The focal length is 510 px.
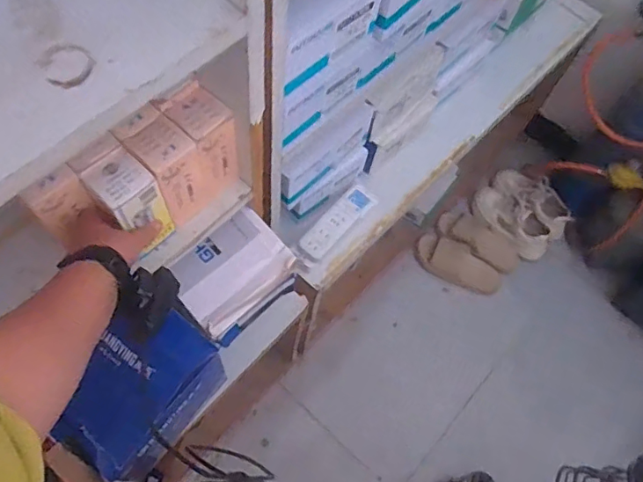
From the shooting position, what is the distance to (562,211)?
1.496 metres

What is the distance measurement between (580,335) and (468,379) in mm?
349

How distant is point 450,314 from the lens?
146.3cm

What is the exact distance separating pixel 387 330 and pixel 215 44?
3.600ft

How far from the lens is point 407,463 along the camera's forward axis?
1.263 meters

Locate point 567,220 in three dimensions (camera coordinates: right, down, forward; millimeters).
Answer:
(703, -59, 1495)

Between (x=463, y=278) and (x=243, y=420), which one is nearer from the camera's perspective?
(x=243, y=420)

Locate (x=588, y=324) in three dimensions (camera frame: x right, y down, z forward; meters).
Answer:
(0.741, 0.231, 1.458)

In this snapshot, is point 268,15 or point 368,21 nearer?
point 268,15

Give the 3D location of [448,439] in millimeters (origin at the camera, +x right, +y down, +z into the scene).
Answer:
(319, 501, 1310)

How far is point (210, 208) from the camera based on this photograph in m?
0.641

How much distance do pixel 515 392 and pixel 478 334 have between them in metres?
0.177

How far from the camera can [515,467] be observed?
131.2cm

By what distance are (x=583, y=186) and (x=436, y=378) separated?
2.200 ft

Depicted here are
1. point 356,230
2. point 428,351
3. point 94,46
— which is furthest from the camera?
point 428,351

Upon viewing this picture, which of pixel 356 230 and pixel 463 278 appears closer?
pixel 356 230

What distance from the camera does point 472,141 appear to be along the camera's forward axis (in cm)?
110.0

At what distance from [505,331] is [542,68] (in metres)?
0.701

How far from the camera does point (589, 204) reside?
1.448 m

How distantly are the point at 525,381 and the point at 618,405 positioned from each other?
23.5 centimetres

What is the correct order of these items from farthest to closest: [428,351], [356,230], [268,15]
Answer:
[428,351] > [356,230] > [268,15]

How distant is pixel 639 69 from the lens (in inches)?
49.46

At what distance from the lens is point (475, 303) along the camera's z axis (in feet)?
4.866
